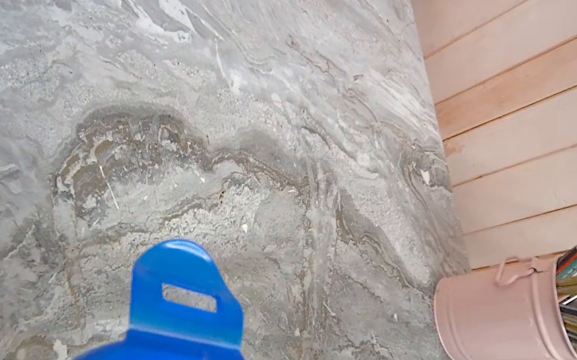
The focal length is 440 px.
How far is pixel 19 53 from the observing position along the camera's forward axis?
0.777 ft

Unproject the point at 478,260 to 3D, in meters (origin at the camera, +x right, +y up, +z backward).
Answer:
(0.257, -0.109, -0.642)

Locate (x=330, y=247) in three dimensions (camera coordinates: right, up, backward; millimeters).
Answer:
(33, -56, -381)

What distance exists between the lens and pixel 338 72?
0.472m

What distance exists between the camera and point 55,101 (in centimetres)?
24.3

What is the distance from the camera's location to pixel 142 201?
26.4 centimetres

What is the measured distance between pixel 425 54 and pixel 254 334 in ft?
1.750

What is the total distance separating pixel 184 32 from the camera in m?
0.332

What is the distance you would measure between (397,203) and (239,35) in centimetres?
23.1

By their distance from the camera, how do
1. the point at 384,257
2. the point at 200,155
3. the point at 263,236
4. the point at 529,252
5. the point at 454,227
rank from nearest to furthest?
the point at 200,155 < the point at 263,236 < the point at 384,257 < the point at 454,227 < the point at 529,252

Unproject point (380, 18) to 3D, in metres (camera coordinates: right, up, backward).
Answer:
(0.104, 0.175, -0.574)

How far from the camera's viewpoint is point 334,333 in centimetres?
35.4

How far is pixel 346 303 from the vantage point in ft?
1.237

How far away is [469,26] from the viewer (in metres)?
0.671

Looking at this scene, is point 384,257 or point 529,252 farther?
point 529,252

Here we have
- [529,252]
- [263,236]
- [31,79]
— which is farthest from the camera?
[529,252]

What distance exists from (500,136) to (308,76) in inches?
13.07

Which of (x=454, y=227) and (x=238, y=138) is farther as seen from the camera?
(x=454, y=227)

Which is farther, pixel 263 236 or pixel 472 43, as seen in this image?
pixel 472 43

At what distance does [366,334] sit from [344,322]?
3.1cm

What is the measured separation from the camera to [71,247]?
22.4cm

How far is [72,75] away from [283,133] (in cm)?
17.5

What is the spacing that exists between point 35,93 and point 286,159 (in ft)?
0.643
